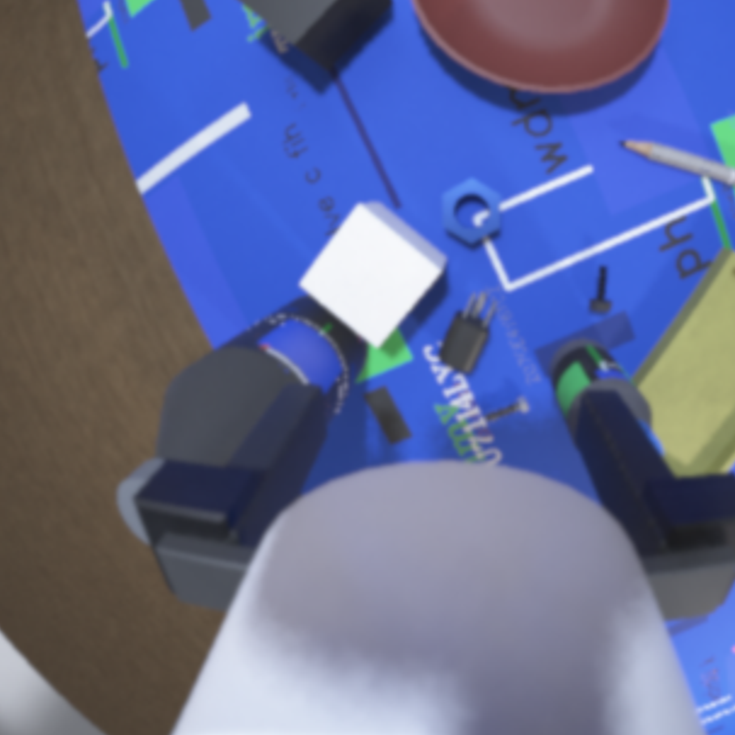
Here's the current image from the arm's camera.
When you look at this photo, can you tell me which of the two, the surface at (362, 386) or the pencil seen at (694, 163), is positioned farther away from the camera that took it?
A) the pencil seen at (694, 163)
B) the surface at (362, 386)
B
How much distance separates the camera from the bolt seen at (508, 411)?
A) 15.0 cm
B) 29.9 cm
B
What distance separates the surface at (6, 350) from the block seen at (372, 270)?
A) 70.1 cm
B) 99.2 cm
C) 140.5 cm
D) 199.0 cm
D
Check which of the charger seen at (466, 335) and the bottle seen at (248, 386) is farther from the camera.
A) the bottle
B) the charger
B
